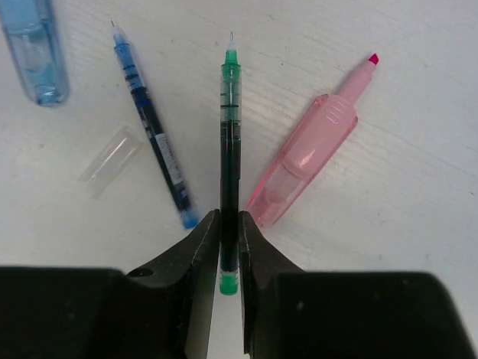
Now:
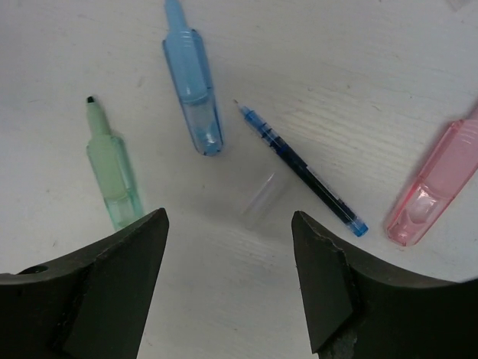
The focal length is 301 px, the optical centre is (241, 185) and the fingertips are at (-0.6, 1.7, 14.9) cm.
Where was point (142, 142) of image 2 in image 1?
out of view
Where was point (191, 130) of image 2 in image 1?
[21, 72]
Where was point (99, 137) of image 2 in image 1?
out of view
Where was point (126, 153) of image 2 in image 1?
out of view
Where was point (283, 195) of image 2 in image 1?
[131, 161]
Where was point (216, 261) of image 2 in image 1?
[51, 237]
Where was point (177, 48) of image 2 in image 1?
out of view
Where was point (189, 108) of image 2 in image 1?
[18, 42]
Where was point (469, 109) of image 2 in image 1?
[338, 85]
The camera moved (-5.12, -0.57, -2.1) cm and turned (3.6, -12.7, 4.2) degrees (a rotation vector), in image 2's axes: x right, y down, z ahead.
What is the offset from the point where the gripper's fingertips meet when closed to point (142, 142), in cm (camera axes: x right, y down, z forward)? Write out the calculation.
In image 1: out of view, so can't triangulate
Depth ≈ 22.4 cm
Right of the camera = (x - centre x) * depth / focal length = (142 - 241) * 22.4 / 301 = -7.4 cm
Down from the camera = (y - centre y) * depth / focal length = (142 - 185) * 22.4 / 301 = -3.2 cm
From the fingertips = (right, down, depth) - fingertips = (-7.4, -3.2, 22.4) - (-0.6, 1.7, 14.9) = (-6.8, -4.9, 7.5) cm
If I closed now, would that point be between the fingertips? no
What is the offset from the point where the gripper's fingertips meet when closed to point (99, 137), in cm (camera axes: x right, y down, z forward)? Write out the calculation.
In image 1: out of view, so can't triangulate
Depth ≈ 21.7 cm
Right of the camera ≈ -10.4 cm
Down from the camera ≈ -3.5 cm
From the fingertips = (right, down, depth) - fingertips = (-10.4, -3.5, 21.7) - (-0.6, 1.7, 14.9) = (-9.8, -5.2, 6.8) cm
If I closed now, would that point be between the fingertips? no
